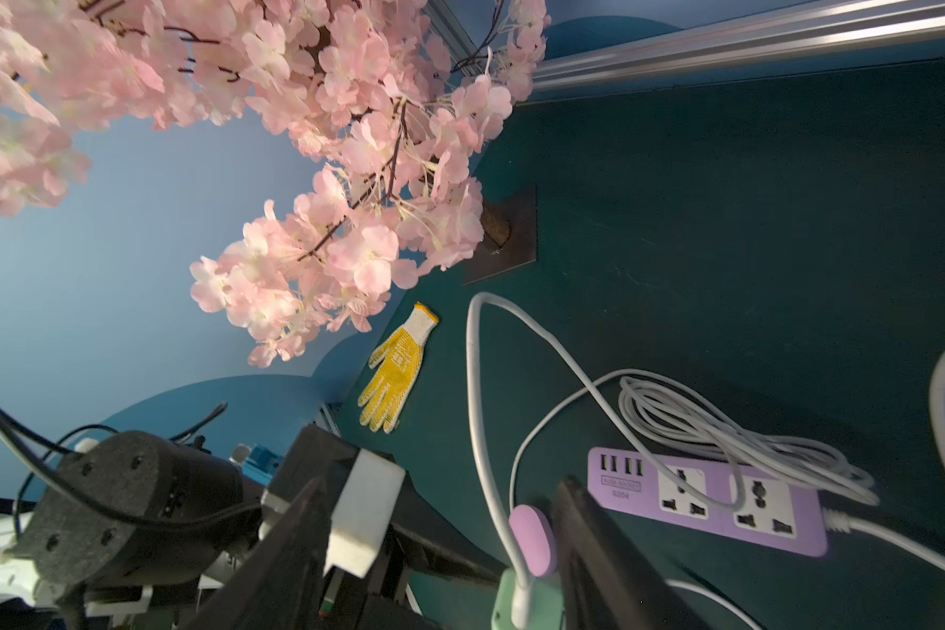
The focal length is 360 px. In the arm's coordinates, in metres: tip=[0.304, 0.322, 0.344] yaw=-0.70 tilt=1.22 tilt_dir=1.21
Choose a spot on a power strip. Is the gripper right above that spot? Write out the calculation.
Power strip: at (780, 520)
Going straight down, the gripper lands at: (708, 557)
Offset right in the picture ≈ 0.057 m
Offset up in the picture ≈ 0.018 m
Picture right, in the arm's axes = (cos(yaw), sin(yaw)) = (cos(-0.70), sin(-0.70)) = (0.765, -0.644)
Picture up, in the arm's axes = (-sin(yaw), cos(yaw)) = (0.644, 0.765)
Move = offset right × picture right + offset up × picture up = 0.057 × (0.765, -0.644) + 0.018 × (0.644, 0.765) = (0.055, -0.023) m
New position = tip + move = (0.304, 0.322) + (0.055, -0.023) = (0.359, 0.299) m
Length of the move = √(0.055² + (-0.023)²) = 0.060 m
Lined up (within 0.02 m)? 0.060 ≥ 0.02, so no
